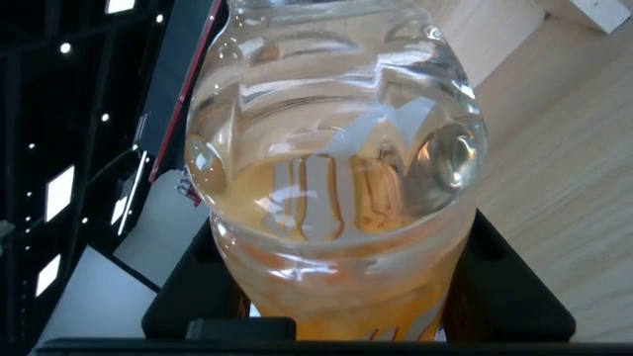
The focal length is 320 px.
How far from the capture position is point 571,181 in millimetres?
233

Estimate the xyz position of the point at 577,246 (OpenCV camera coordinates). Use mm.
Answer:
(165, 43, 204)

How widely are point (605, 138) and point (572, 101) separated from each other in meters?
0.061

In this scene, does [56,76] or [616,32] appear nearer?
[616,32]

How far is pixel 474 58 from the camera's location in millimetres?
370

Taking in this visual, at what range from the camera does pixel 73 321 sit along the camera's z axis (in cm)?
62.9

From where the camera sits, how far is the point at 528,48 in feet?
1.157

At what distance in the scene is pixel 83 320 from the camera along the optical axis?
2.055 feet

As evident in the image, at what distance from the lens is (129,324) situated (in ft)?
2.106

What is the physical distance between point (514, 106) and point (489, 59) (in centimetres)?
6.5

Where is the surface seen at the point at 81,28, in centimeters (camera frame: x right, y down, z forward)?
(-208.1, -133.6, 288.8)

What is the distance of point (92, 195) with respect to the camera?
4.479 meters

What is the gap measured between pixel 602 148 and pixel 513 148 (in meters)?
0.084

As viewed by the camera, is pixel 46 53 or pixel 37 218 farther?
pixel 37 218

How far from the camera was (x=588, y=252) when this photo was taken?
0.196m

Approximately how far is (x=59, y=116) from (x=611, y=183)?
404.2cm

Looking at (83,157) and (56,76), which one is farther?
(83,157)
